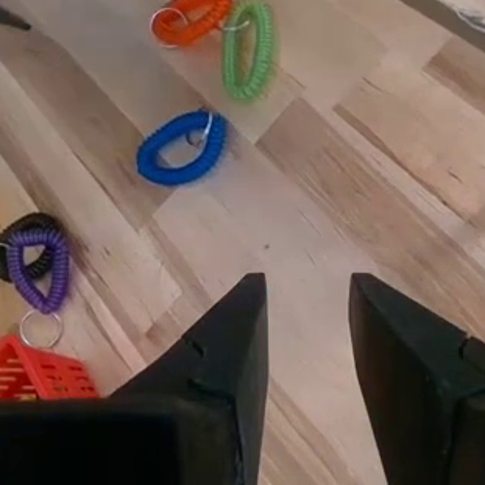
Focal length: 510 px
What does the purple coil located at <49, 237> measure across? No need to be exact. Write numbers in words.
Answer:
Thirty-seven millimetres.
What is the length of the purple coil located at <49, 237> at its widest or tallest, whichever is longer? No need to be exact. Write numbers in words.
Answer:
Fifty-three millimetres.
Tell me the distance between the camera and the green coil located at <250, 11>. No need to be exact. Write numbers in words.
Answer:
Three hundred twelve millimetres.
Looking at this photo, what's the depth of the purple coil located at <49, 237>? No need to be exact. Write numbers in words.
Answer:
Three hundred fifteen millimetres.
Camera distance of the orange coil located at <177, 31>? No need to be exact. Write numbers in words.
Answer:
Three hundred twenty-one millimetres.
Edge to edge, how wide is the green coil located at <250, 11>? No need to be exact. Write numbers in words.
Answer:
Thirty-one millimetres.
